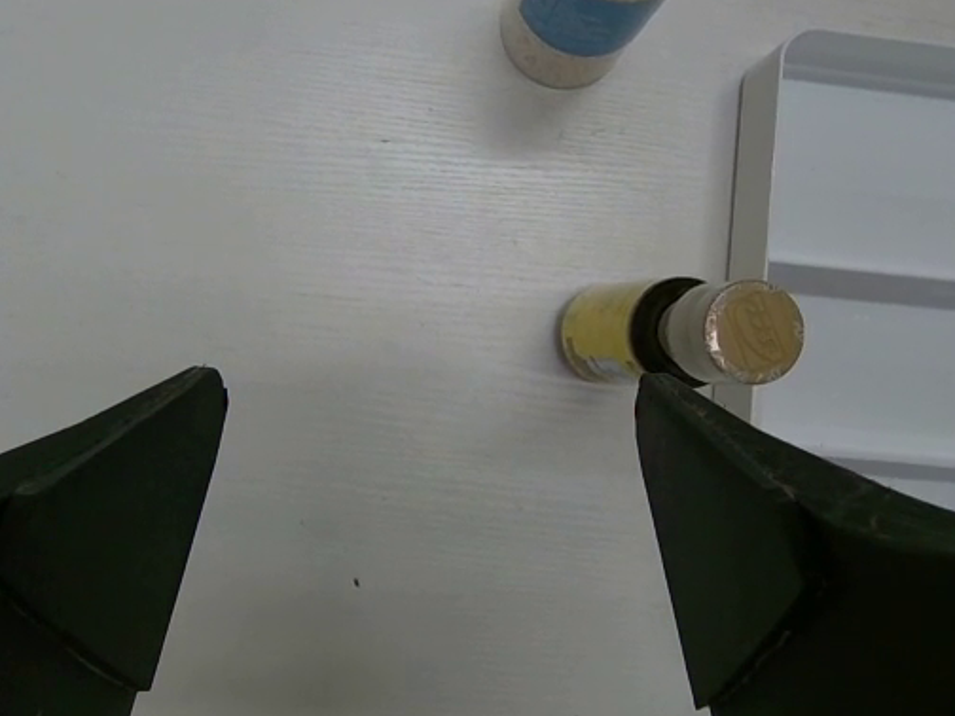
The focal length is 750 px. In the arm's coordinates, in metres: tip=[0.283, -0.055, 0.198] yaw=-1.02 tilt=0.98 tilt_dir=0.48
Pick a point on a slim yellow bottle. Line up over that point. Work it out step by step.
Slim yellow bottle: pixel (703, 334)
Spot straight below the gripper: (399, 379)
Offset right in the picture ≈ 0.074 m
Offset up in the picture ≈ 0.013 m
Picture right, in the arm's axes = (cos(yaw), sin(yaw)) = (cos(-1.02), sin(-1.02)) = (0.523, -0.852)
Picture up, in the arm's axes = (-sin(yaw), cos(yaw)) = (0.852, 0.523)
Move = offset right × picture right + offset up × picture up = 0.074 × (0.523, -0.852) + 0.013 × (0.852, 0.523) = (0.050, -0.056) m
Target = tip + move = (0.283, -0.055) + (0.050, -0.056) = (0.333, -0.111) m
Distance to move = √(0.050² + (-0.056)²) = 0.075 m
Lined up before moving (within 0.02 m)? 0.075 ≥ 0.02, so no
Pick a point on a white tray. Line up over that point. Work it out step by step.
White tray: pixel (906, 165)
Spot straight below the gripper: (399, 379)
Offset right in the picture ≈ 0.240 m
Offset up in the picture ≈ 0.101 m
Picture right, in the arm's axes = (cos(yaw), sin(yaw)) = (cos(-1.02), sin(-1.02)) = (0.523, -0.852)
Picture up, in the arm's axes = (-sin(yaw), cos(yaw)) = (0.852, 0.523)
Move = offset right × picture right + offset up × picture up = 0.240 × (0.523, -0.852) + 0.101 × (0.852, 0.523) = (0.212, -0.152) m
Target = tip + move = (0.283, -0.055) + (0.212, -0.152) = (0.495, -0.207) m
Distance to move = √(0.212² + (-0.152)²) = 0.261 m
Lined up before moving (within 0.02 m)? 0.261 ≥ 0.02, so no
